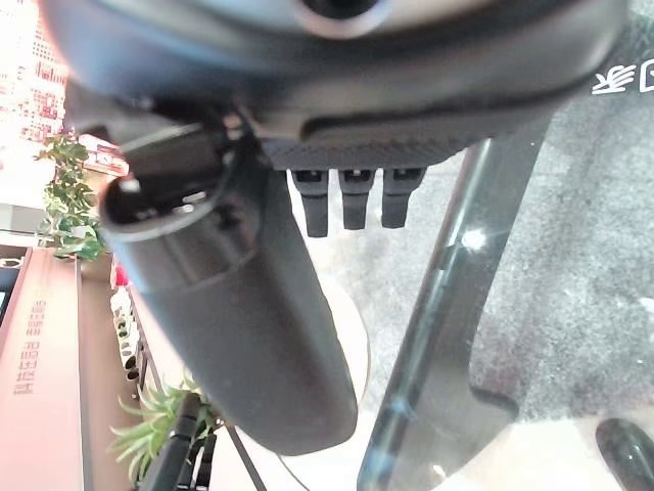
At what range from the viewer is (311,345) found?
7.2 cm

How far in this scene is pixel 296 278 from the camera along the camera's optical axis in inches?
2.63

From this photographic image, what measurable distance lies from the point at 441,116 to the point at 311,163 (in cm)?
2.8

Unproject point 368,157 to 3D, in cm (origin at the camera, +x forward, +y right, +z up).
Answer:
(6.9, 1.0, 2.2)

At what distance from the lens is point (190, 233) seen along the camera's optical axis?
50mm

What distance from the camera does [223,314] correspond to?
59 millimetres

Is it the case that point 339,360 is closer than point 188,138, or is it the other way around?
point 188,138

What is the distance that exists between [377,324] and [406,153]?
0.280m

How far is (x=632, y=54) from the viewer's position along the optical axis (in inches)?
7.86

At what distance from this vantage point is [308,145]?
0.060 metres

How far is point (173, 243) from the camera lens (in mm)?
50

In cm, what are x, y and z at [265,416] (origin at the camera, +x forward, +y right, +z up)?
(7.9, -1.5, -4.1)

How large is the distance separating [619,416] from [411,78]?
0.806 ft

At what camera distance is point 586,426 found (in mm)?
195

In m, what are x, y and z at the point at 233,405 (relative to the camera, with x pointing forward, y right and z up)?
(0.076, -0.022, -0.037)

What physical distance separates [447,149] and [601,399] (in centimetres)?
22.3

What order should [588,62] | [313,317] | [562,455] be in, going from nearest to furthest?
1. [588,62]
2. [313,317]
3. [562,455]

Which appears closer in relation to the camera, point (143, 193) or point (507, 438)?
point (143, 193)

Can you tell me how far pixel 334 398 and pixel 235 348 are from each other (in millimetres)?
33

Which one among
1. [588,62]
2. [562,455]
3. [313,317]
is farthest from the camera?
[562,455]

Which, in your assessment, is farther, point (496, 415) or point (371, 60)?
point (496, 415)

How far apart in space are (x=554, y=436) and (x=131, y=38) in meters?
0.286

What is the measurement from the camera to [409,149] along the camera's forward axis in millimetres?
65
